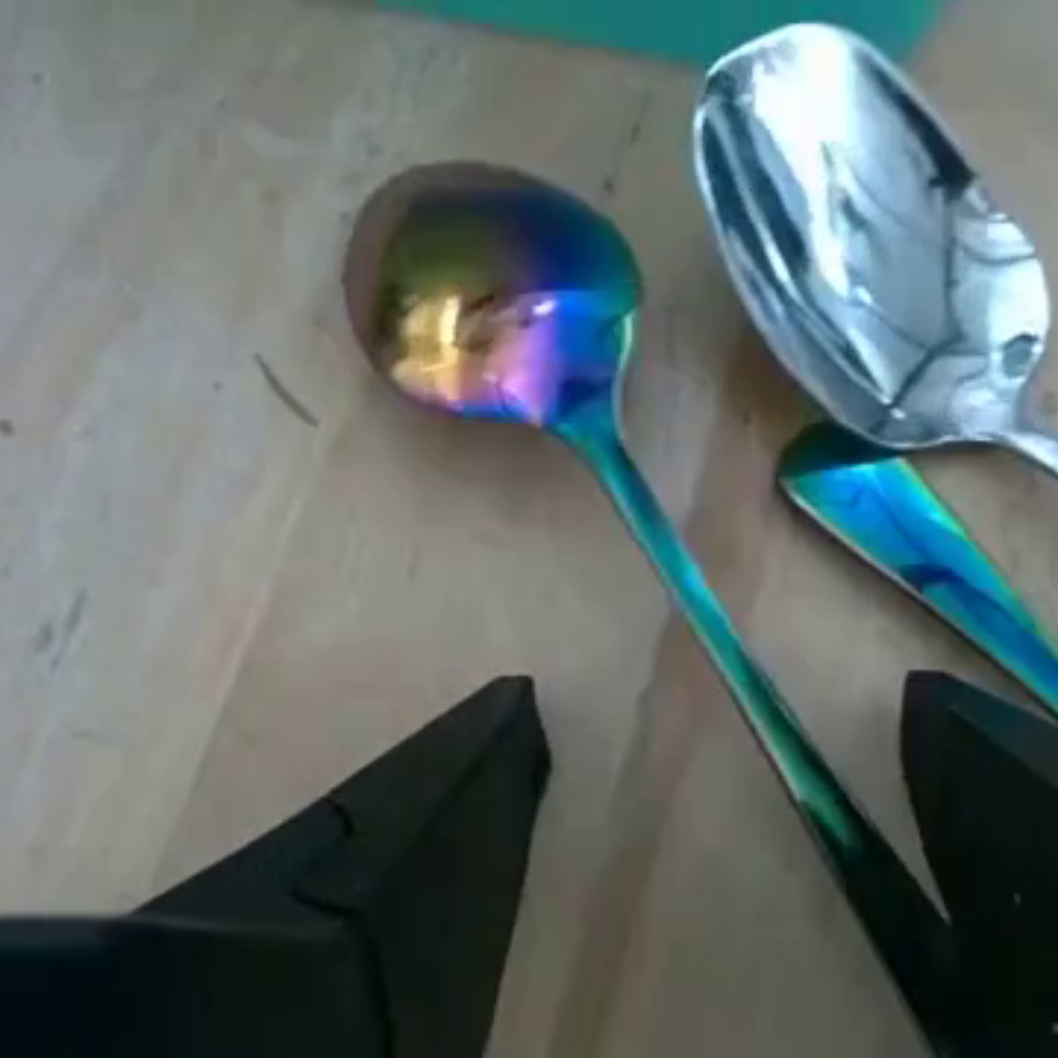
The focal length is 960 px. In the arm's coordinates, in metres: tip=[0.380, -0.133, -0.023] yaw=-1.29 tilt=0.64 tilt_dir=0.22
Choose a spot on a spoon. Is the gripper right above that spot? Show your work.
Spoon: pixel (551, 412)
Spot straight below the gripper: (706, 704)
Offset right in the image: about -0.017 m
Offset up in the image: about 0.028 m
Image right, in the arm's axes = (cos(yaw), sin(yaw)) = (cos(-1.29), sin(-1.29)) = (0.277, -0.961)
Image up, in the arm's axes = (-sin(yaw), cos(yaw)) = (0.961, 0.277)
Move = offset right * image right + offset up * image up = -0.017 * (0.277, -0.961) + 0.028 * (0.961, 0.277) = (0.022, 0.024) m
Target = tip + move = (0.380, -0.133) + (0.022, 0.024) = (0.402, -0.109) m
Distance to move = sqrt(0.022^2 + 0.024^2) = 0.033 m
Lined up (within 0.02 m)? 0.033 >= 0.02, so no
